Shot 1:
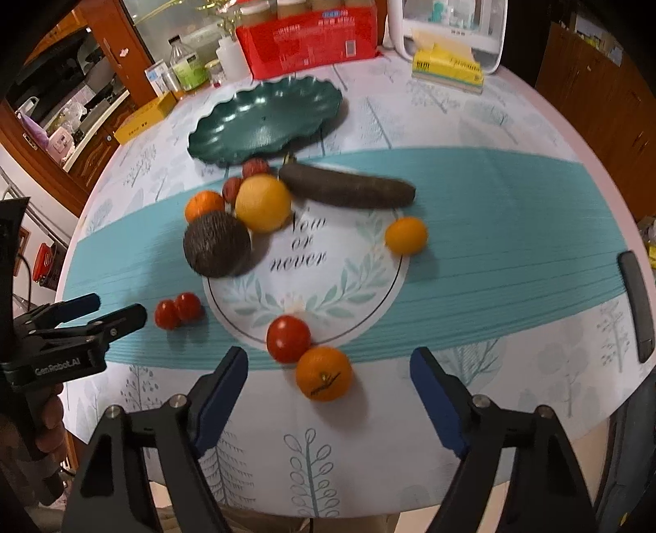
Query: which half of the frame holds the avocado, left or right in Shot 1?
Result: Left
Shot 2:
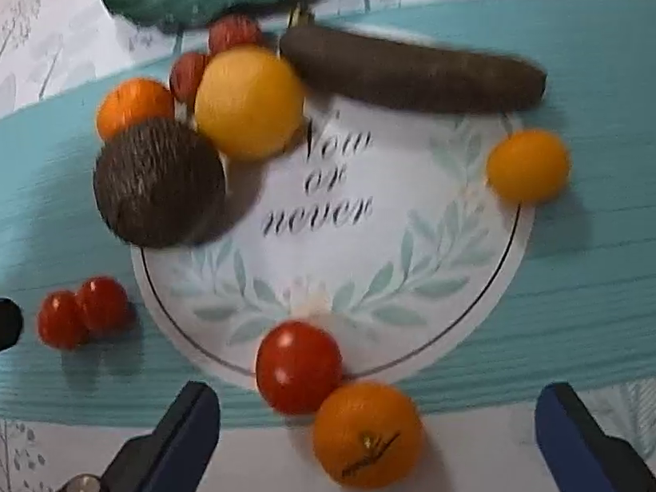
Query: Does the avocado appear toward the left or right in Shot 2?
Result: Left
